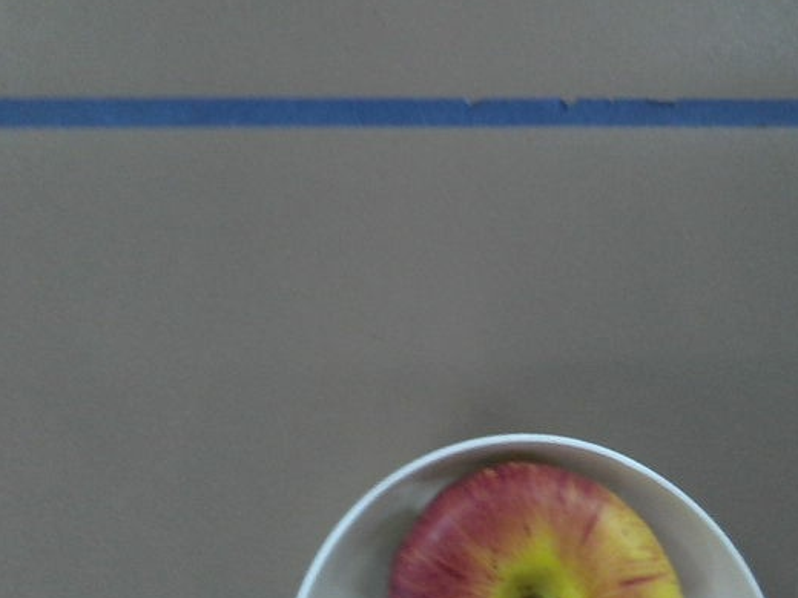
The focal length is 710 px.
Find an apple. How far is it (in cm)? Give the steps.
Position in the image: (534, 584)
Edges: (390, 577), (675, 577)
Apparent span = 675 − 390 = 285 px
Real span ≈ 7.1 cm
Depth = focal length × real span ÷ apparent span = 710 × 7.1 ÷ 285 = 17.7 cm
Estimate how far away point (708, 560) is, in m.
0.184
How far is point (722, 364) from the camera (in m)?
0.227
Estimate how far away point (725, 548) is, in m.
0.179
